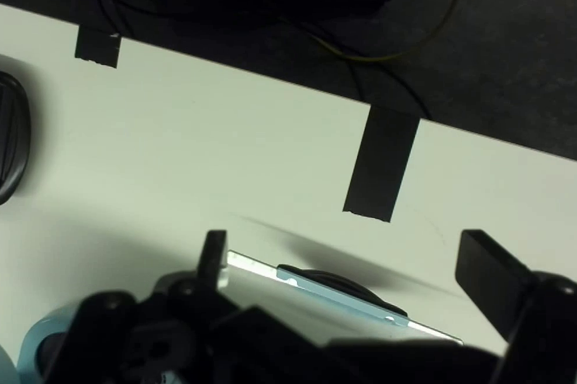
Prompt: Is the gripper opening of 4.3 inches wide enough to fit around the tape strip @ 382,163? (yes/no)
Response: Yes

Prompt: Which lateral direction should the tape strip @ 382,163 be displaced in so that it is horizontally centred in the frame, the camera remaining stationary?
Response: Left

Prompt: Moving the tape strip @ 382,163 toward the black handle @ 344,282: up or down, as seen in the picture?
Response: Down

